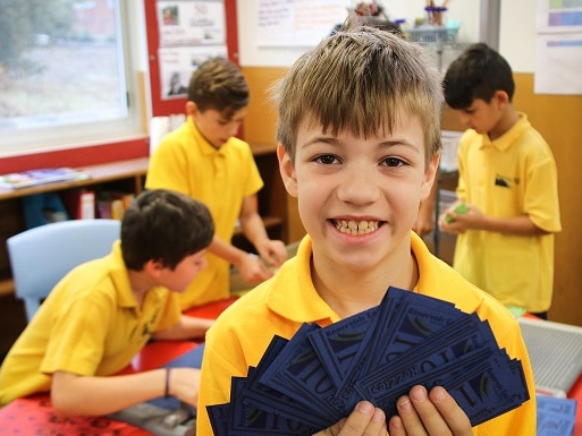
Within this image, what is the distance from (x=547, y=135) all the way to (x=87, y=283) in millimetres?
2208

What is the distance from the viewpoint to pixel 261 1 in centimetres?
422

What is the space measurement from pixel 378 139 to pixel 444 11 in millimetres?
2619

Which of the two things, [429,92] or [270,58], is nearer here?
[429,92]

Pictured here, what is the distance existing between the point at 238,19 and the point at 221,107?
2.23m

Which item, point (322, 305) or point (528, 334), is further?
point (528, 334)

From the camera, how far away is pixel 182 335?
1.95m

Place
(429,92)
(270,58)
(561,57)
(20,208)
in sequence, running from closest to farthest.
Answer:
(429,92) → (561,57) → (20,208) → (270,58)

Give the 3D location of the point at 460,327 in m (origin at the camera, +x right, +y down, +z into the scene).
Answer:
(0.19, 0.12, 0.73)

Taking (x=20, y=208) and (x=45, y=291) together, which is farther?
(x=20, y=208)

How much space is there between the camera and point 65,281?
1.76 m

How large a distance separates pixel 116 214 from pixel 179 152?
4.07 ft

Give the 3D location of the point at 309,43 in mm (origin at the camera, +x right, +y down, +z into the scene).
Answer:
(108, -1035, 3973)

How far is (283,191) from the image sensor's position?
166 inches

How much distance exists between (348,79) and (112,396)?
959mm

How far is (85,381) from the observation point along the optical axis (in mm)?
1511

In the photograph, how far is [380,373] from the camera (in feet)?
2.42

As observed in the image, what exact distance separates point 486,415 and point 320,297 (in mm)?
287

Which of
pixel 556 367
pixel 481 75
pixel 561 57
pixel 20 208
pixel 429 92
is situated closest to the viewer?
pixel 429 92

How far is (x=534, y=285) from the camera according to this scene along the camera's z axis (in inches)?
89.9

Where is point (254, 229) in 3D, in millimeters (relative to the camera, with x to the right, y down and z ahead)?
(-144, 45, 2667)

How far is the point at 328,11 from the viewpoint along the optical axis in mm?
3843

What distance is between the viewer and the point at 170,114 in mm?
4107
